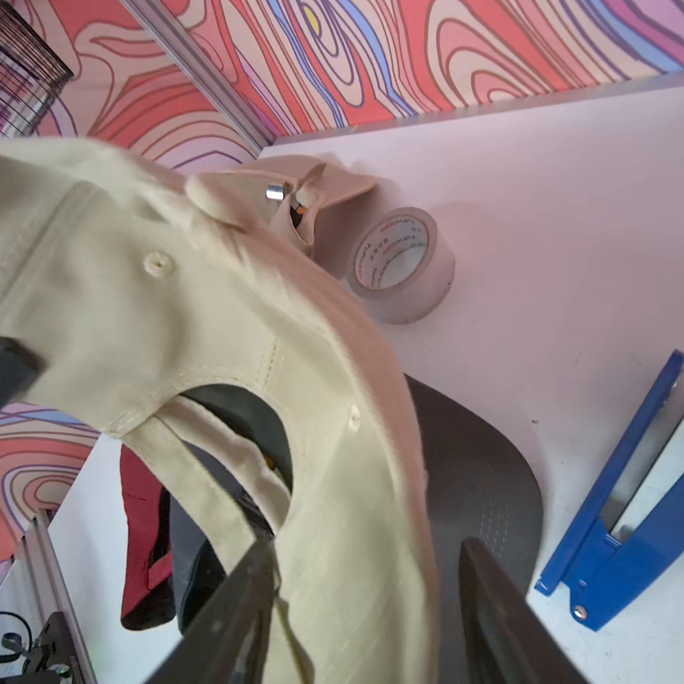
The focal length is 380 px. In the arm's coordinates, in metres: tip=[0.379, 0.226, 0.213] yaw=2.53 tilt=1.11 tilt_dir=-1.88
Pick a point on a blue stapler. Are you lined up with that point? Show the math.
Blue stapler: at (669, 490)
Spot straight below the gripper: (530, 586)
Error right in the image ≈ 0.085 m
Error up in the image ≈ 0.040 m
Image right, in the arm's axes = (cos(yaw), sin(yaw)) = (cos(2.53), sin(2.53)) = (-0.819, 0.574)
Image up, in the arm's axes = (-sin(yaw), cos(yaw)) = (-0.574, -0.819)
Move = error right × image right + error up × image up = 0.085 × (-0.819, 0.574) + 0.040 × (-0.574, -0.819) = (-0.093, 0.016) m
Goal = tip + move = (0.379, 0.226) + (-0.093, 0.016) = (0.286, 0.242) m
Length of the move = √((-0.093)² + 0.016²) = 0.094 m
Lined up (within 0.02 m)? 0.094 ≥ 0.02, so no
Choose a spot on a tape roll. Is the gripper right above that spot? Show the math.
Tape roll: at (399, 262)
Spot straight below the gripper: (530, 586)
Error right in the image ≈ -0.078 m
Error up in the image ≈ 0.286 m
Image right, in the arm's axes = (cos(yaw), sin(yaw)) = (cos(2.53), sin(2.53)) = (-0.819, 0.574)
Image up, in the arm's axes = (-sin(yaw), cos(yaw)) = (-0.574, -0.819)
Move = error right × image right + error up × image up = -0.078 × (-0.819, 0.574) + 0.286 × (-0.574, -0.819) = (-0.100, -0.279) m
Goal = tip + move = (0.379, 0.226) + (-0.100, -0.279) = (0.279, -0.053) m
Length of the move = √((-0.100)² + (-0.279)²) = 0.296 m
Lined up (within 0.02 m)? 0.296 ≥ 0.02, so no
